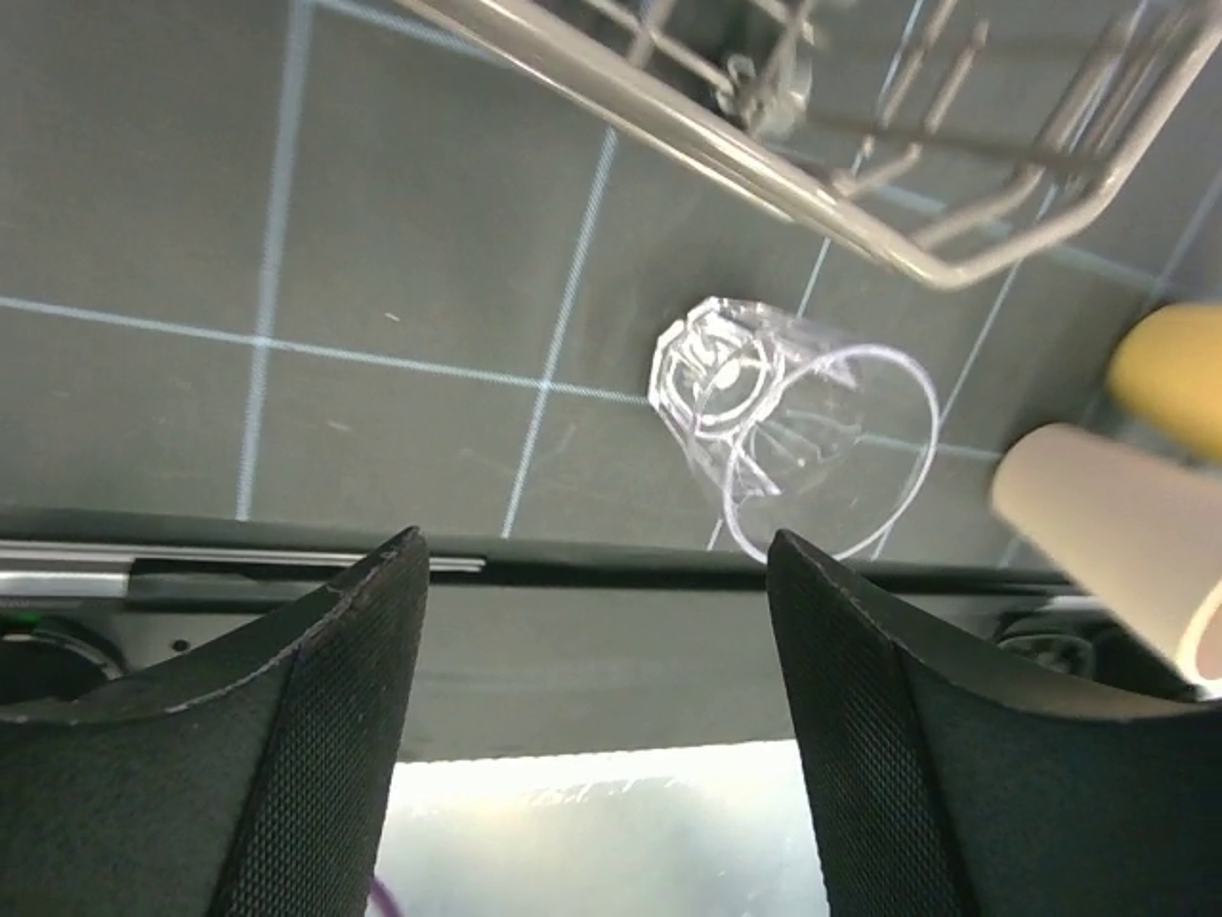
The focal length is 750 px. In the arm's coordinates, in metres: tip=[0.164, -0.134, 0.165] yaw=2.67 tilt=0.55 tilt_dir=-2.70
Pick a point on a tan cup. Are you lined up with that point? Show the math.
Tan cup: at (1127, 520)
Where the gripper would land: (453, 340)
Gap right in the picture ~ 0.286 m
Gap up in the picture ~ -0.092 m
Picture right, in the arm's axes = (cos(yaw), sin(yaw)) = (cos(2.67), sin(2.67)) = (-0.891, 0.454)
Picture up, in the arm's axes = (-sin(yaw), cos(yaw)) = (-0.454, -0.891)
Move = gap right * picture right + gap up * picture up = 0.286 * (-0.891, 0.454) + (-0.092) * (-0.454, -0.891) = (-0.213, 0.212) m
Target = tip + move = (0.164, -0.134) + (-0.213, 0.212) = (-0.049, 0.078) m
Distance to move = sqrt((-0.213)**2 + 0.212**2) = 0.301 m
Lined up (within 0.02 m)? 0.301 >= 0.02, so no
